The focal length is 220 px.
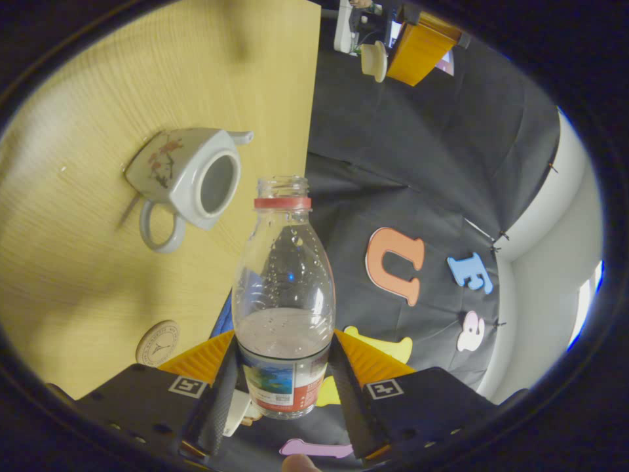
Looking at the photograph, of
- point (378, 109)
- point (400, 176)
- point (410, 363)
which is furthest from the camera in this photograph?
point (400, 176)

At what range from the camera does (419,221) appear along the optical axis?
2.999 ft

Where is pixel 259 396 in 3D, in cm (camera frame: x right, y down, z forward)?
(-3.4, 12.9, 10.3)

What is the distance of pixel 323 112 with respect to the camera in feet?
2.383

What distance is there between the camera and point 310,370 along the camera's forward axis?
10.2cm

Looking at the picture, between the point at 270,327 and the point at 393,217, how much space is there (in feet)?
2.841

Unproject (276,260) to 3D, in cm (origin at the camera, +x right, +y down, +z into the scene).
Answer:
(-1.9, 1.4, 10.2)

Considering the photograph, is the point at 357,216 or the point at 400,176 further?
the point at 400,176

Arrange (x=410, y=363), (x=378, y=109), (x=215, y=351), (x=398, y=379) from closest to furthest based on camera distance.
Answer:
(x=398, y=379) → (x=215, y=351) → (x=410, y=363) → (x=378, y=109)

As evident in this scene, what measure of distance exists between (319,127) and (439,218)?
786 mm

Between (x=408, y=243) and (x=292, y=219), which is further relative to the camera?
(x=408, y=243)

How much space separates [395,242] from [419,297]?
0.911 ft

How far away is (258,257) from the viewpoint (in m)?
0.103

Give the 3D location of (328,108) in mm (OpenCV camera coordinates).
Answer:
(76, -591, 714)

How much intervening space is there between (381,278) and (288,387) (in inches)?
26.71

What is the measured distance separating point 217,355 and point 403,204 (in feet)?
3.279

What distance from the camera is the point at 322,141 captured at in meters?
0.857

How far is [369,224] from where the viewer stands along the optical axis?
2.663ft

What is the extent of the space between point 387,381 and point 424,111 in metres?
1.111

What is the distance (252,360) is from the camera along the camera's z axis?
0.323 feet

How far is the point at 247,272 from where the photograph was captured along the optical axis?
102 mm

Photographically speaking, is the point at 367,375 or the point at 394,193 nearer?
the point at 367,375

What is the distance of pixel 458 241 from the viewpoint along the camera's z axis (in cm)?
95.8
